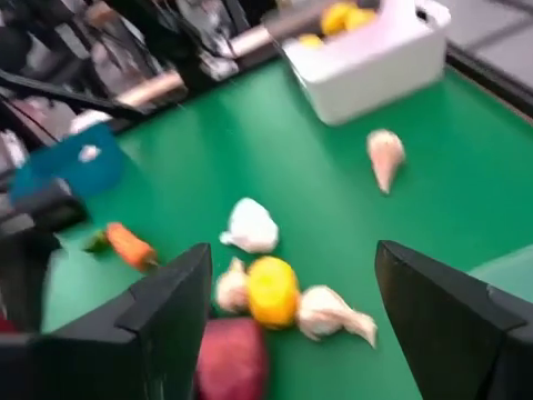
How far laterally do the gripper fingers have to travel to be aligned with the garlic bulb at 325,315? [inches]
Answer:
2.0 in right
Along the tool's pointing axis, how far past the tip is the garlic bulb at 325,315? [inches]
Answer:
6.1 in
What is the vertical displacement of the lemon at 273,292 from the gripper axis in the tool frame? [inches]
Answer:
5.5 in down
